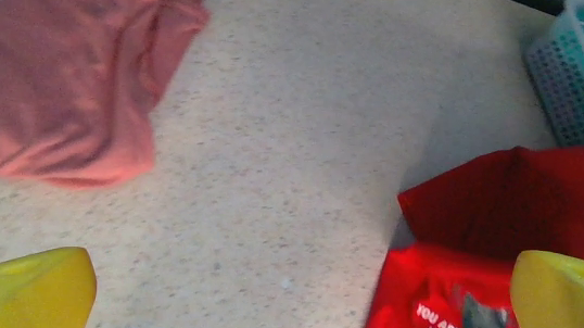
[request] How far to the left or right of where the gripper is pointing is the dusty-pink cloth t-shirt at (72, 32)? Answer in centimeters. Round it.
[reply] 18 cm left
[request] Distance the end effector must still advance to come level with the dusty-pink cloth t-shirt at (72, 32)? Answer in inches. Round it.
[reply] ~10 in
